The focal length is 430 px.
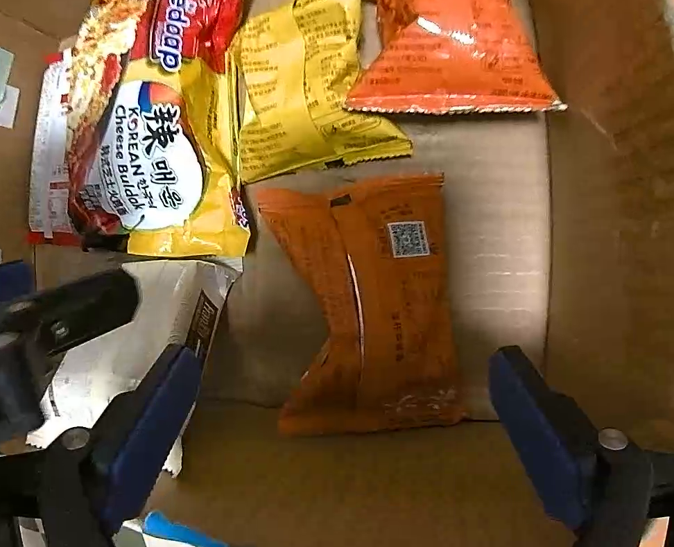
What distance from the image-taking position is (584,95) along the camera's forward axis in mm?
125

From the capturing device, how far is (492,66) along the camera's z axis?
13.8 cm

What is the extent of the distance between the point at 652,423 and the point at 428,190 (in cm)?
12.6

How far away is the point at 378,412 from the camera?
175mm

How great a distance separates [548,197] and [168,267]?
0.176 metres

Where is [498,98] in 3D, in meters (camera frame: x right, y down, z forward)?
(0.061, -0.065, 0.143)

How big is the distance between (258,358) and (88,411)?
92 millimetres

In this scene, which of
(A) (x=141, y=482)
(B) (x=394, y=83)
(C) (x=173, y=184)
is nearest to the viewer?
(A) (x=141, y=482)

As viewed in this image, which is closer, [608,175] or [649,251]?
[649,251]

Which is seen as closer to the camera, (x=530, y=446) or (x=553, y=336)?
(x=530, y=446)

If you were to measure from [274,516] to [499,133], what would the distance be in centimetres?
17.5

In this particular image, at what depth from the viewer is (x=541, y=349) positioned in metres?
0.177

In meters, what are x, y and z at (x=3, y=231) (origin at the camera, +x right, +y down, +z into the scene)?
(-0.223, -0.022, 0.221)

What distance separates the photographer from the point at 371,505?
0.120m

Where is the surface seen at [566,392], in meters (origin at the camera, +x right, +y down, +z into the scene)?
(0.091, 0.049, 0.150)

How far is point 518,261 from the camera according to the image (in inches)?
6.98

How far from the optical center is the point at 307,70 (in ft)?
0.537

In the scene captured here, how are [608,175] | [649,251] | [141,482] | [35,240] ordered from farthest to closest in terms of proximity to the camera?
[35,240], [608,175], [649,251], [141,482]

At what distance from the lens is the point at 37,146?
232 millimetres

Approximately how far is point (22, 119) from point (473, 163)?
28.9 cm

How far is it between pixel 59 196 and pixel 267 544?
0.236 metres

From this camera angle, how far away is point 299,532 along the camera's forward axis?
105mm

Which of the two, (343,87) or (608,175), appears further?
(343,87)
